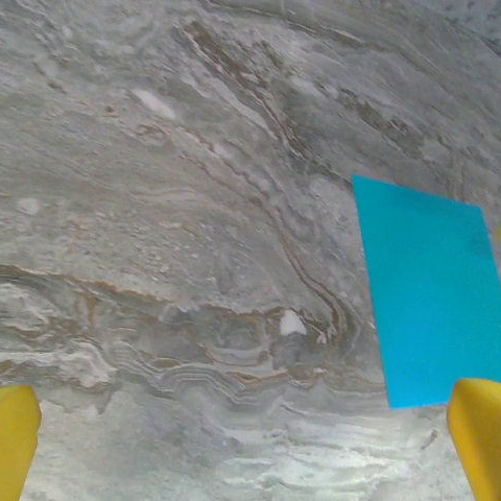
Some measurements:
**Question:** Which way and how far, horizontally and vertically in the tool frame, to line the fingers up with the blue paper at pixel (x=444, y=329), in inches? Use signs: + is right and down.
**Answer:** (7, 6)

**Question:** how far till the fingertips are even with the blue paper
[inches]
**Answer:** 9

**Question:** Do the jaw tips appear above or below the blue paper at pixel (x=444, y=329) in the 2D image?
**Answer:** below

